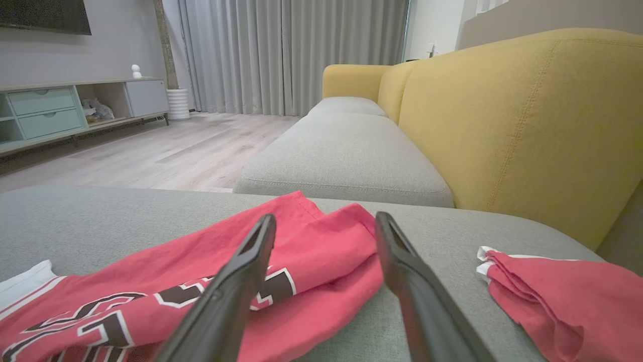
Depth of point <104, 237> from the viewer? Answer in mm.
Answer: Somewhere near 293 mm.
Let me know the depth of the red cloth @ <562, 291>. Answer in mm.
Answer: Looks like 182 mm.
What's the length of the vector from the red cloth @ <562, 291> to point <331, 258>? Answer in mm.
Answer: 180 mm
